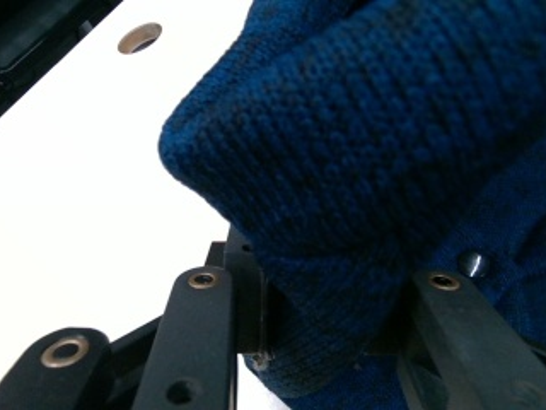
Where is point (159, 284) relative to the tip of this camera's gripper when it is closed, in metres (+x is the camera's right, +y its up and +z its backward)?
(-0.074, -0.038, -0.096)

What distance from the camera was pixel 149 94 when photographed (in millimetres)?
313

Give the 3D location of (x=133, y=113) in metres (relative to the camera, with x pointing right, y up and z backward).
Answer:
(-0.115, 0.075, -0.304)

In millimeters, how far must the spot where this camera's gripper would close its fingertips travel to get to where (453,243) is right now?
92

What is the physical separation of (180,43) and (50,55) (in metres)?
0.92

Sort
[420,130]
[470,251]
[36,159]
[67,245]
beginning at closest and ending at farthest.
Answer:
1. [420,130]
2. [470,251]
3. [67,245]
4. [36,159]

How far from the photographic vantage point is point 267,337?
84mm

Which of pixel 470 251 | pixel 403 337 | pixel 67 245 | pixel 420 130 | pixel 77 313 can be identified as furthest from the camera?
pixel 67 245

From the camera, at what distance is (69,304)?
0.716ft

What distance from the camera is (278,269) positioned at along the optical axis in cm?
6.9

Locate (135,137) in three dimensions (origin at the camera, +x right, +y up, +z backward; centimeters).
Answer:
(-10.7, 5.2, -28.7)

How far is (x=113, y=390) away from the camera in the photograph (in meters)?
0.06

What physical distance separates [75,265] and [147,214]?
0.179 ft

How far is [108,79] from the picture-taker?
1.134 feet

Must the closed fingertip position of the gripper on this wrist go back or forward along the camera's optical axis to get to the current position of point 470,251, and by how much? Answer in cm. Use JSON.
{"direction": "forward", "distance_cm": 5.1}

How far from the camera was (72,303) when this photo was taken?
0.22 metres

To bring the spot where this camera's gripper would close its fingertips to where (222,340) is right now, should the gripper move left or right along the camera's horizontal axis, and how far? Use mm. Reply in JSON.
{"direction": "left", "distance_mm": 17}

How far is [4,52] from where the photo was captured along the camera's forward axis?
0.98m

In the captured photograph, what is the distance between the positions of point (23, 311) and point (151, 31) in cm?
29.4

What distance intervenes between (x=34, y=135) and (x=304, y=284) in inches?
13.68

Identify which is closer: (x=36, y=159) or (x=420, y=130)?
(x=420, y=130)

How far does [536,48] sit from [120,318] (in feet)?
0.70

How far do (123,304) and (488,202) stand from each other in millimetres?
198

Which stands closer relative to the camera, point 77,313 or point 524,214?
point 524,214

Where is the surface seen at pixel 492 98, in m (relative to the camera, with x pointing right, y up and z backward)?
(0.027, 0.013, -0.046)

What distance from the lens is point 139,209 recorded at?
0.803ft

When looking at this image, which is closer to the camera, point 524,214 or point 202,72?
point 524,214
